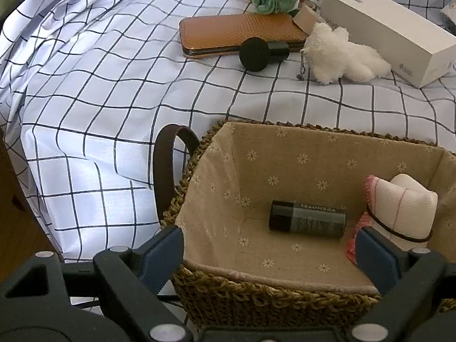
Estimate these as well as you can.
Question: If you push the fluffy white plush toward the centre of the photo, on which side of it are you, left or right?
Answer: Right.

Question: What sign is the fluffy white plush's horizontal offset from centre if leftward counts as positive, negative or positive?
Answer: Negative.

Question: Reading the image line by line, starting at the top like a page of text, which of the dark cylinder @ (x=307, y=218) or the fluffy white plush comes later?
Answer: The dark cylinder.

